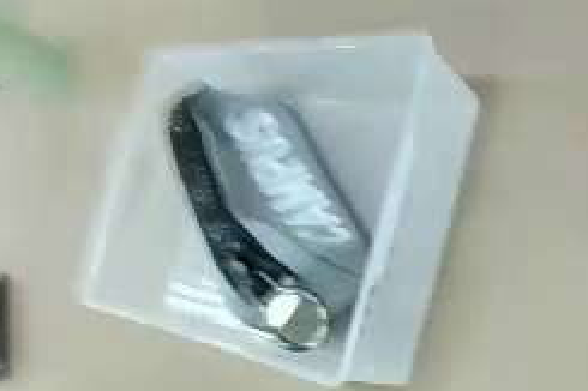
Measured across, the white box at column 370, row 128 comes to 21.0 cm.
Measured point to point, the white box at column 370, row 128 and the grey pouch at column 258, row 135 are 9.6 cm apart.
